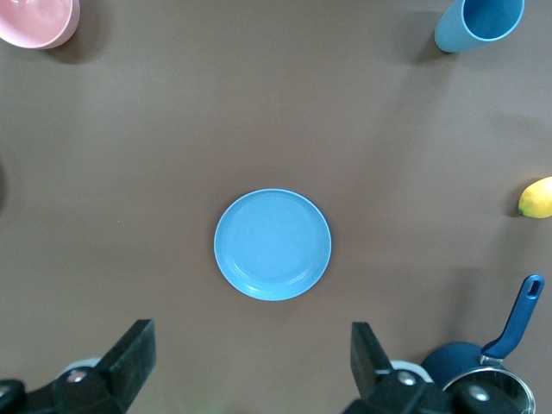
> What forward distance along the approach axis separates the fingertips from the blue plate at (x=272, y=239) (cm)?
41.7 centimetres
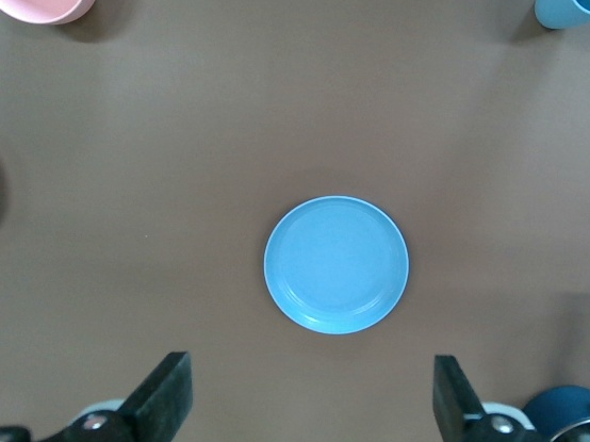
> What forward distance along the approach axis separates the fingertips from the blue plate at (x=337, y=261) (cm)?
41.7 centimetres
